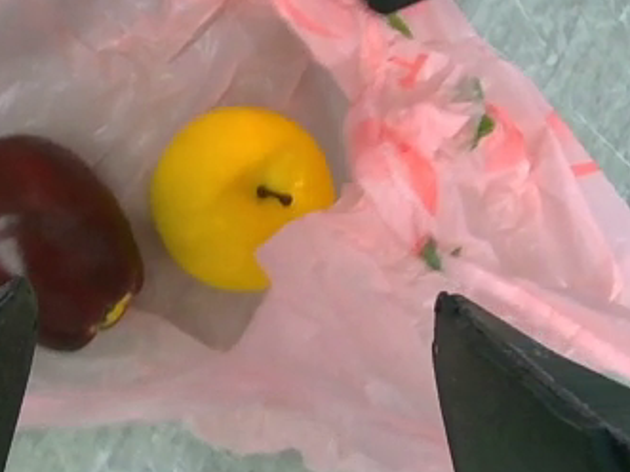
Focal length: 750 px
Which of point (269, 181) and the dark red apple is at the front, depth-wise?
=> The dark red apple is nearer.
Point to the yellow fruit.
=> (238, 198)
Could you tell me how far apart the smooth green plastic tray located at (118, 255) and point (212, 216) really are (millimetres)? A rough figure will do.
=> There isn't a smooth green plastic tray in this view.
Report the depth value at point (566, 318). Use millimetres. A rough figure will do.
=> 221 mm or so.
